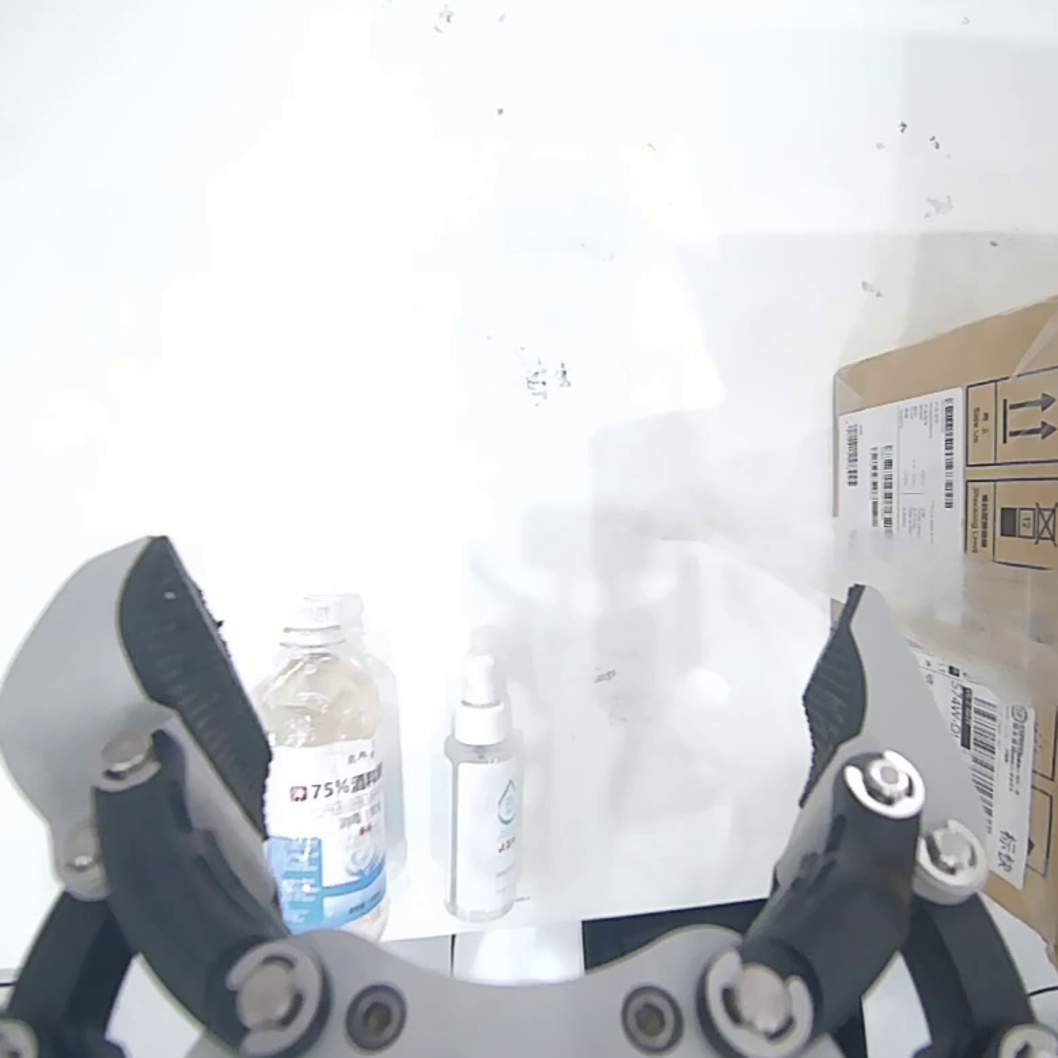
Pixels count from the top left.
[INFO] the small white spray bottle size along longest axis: 153 mm
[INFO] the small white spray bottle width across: 36 mm
